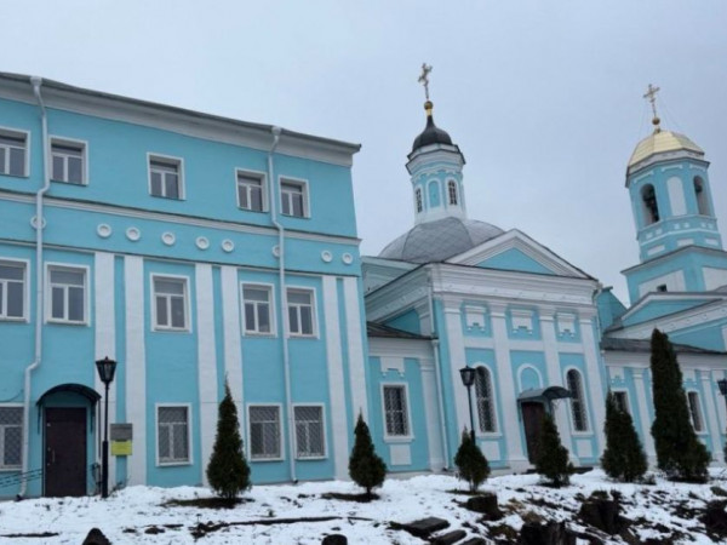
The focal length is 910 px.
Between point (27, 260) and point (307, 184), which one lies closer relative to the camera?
point (27, 260)

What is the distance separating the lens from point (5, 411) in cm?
1842

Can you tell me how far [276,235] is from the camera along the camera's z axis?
23.1m

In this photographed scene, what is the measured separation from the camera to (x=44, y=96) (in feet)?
67.3

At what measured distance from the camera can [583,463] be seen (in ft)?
92.3

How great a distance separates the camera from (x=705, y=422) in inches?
1346

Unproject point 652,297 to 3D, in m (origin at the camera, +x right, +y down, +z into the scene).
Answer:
(12.50, 1.07, 39.57)

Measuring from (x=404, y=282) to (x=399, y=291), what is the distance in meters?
0.43

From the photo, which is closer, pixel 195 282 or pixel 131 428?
pixel 131 428

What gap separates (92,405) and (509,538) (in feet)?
30.8

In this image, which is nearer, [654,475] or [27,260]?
[27,260]

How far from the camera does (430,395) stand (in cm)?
2633

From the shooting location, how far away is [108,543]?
1242cm

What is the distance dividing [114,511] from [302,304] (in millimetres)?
9629

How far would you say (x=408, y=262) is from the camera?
3141 cm

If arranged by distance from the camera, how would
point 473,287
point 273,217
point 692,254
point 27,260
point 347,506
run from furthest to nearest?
point 692,254, point 473,287, point 273,217, point 27,260, point 347,506

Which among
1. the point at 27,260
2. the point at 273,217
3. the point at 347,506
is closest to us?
the point at 347,506

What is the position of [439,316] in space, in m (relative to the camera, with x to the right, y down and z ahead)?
(2.23, 1.30, 26.84)

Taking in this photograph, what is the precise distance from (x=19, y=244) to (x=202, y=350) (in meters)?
4.67

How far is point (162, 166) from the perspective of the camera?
2237 cm

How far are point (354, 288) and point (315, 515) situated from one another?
32.3 ft

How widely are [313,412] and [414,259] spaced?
35.0 feet

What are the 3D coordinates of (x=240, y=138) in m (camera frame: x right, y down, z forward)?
(-3.16, -3.44, 23.41)
